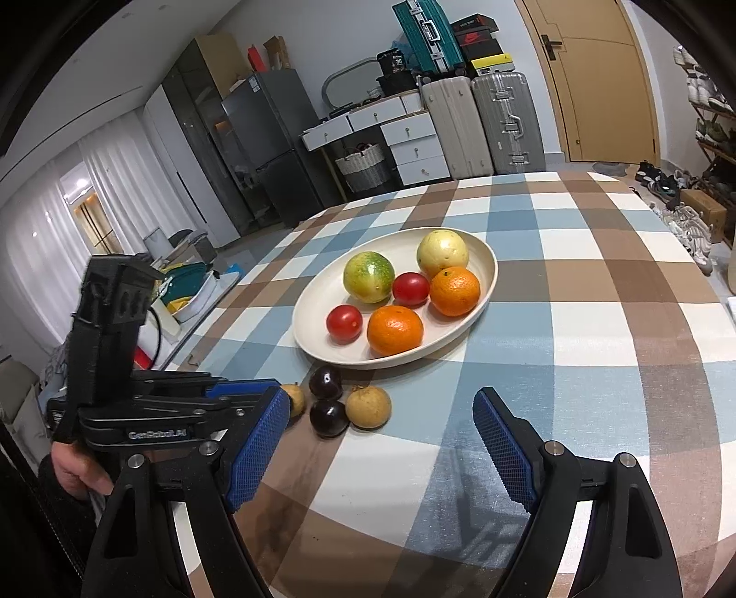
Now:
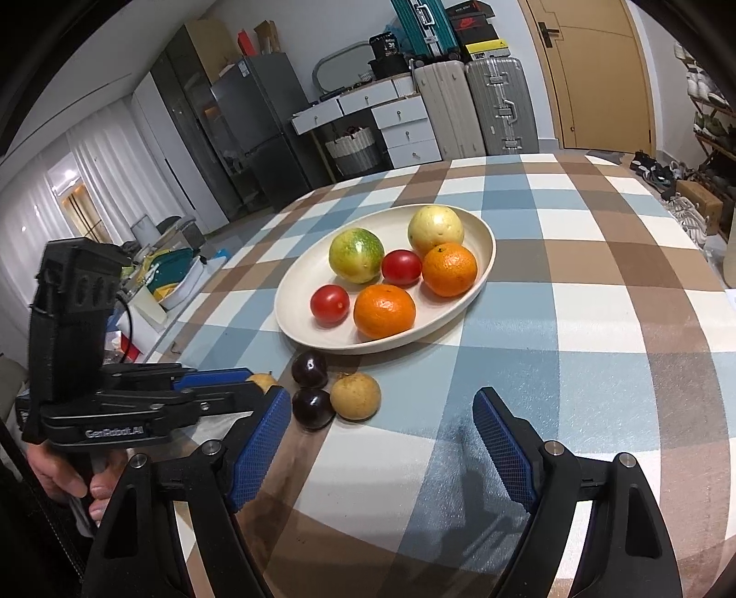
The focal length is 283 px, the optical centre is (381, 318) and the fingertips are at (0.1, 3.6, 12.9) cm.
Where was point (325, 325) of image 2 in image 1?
[340, 342]
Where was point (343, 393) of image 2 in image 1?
[358, 404]
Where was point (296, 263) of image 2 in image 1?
[311, 283]
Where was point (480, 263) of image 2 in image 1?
[483, 285]
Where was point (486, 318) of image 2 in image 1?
[489, 335]
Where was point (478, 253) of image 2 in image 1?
[482, 274]
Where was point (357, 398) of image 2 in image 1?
[370, 409]
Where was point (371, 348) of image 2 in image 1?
[383, 364]
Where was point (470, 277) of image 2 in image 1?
[474, 298]
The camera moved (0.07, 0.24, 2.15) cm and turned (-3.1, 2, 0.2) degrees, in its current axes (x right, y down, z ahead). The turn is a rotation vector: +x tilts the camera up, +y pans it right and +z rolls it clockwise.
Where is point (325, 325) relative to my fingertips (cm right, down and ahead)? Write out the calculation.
In image 1: (340, 342)
Lens distortion: small
Without the rotation = (340, 342) rotated by (3.1, -2, -0.2) degrees = (330, 327)
Shift in x = 330 - 325 = 5 px, too small to triangulate
Estimated depth ≈ 27.2 cm
Right of the camera = (x - centre x) * depth / focal length = (325 - 381) * 27.2 / 283 = -5.4 cm
Down from the camera = (y - centre y) * depth / focal length = (325 - 318) * 27.2 / 283 = 0.7 cm
From the fingertips = (right, down, depth) - fingertips = (-5.4, 0.7, 27.2) - (0.1, 3.6, 12.9) = (-5.5, -2.9, 14.3) cm
Between the fingers? no
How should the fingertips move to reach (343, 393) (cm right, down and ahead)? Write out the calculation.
In image 1: (358, 404)
Lens distortion: small
Without the rotation = (358, 404) rotated by (3.1, -2, -0.2) degrees = (349, 388)
Shift in x = 349 - 343 = 6 px, too small to triangulate
Estimated depth ≈ 18.0 cm
Right of the camera ≈ -2.5 cm
Down from the camera ≈ 4.9 cm
From the fingertips = (right, down, depth) - fingertips = (-2.5, 4.9, 18.0) - (0.1, 3.6, 12.9) = (-2.6, 1.3, 5.1) cm
Between the fingers? no
